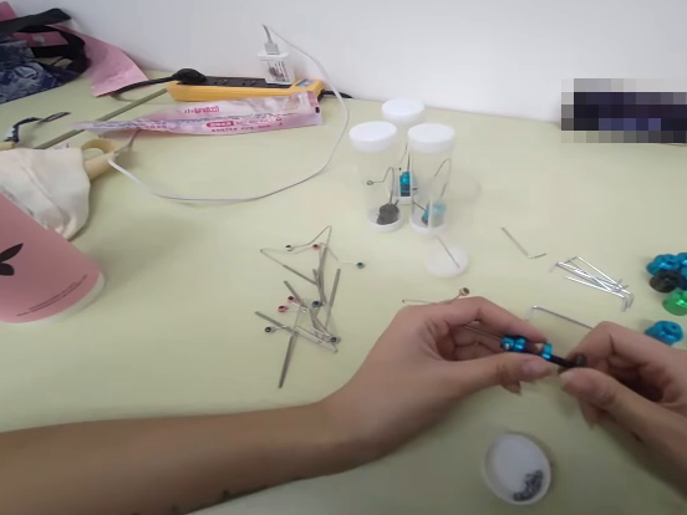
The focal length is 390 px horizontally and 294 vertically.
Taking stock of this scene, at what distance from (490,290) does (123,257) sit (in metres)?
0.308

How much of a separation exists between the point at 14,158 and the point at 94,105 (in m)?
0.229

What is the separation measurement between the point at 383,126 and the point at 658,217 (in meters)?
0.289

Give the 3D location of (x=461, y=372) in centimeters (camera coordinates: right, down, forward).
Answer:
(6.2, 7.6, 22.0)

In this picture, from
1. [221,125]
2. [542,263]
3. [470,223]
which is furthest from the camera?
[221,125]

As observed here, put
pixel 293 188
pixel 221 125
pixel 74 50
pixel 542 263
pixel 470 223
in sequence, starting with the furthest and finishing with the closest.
pixel 74 50
pixel 221 125
pixel 293 188
pixel 470 223
pixel 542 263

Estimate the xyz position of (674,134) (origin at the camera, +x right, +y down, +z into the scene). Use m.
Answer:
(0.439, -0.206, 0.419)

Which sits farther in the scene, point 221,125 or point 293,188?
point 221,125

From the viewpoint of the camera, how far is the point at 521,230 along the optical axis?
0.341 metres

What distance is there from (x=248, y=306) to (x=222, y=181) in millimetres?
194

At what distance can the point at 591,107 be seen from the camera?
43.1cm

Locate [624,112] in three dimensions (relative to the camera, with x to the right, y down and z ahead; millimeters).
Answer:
(372, -248, 424)

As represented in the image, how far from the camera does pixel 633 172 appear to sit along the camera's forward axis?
0.368 m

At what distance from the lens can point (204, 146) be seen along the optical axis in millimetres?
491

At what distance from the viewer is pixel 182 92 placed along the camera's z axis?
0.551 metres

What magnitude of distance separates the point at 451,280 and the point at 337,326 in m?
0.097

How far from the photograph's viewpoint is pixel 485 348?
0.257 metres

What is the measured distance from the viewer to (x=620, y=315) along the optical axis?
0.277 metres

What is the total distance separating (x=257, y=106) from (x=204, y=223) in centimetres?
22.2

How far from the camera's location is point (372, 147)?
0.259 metres

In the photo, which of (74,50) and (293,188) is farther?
(74,50)

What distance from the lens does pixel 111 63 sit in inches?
25.31

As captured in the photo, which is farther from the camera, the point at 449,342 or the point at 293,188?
the point at 293,188
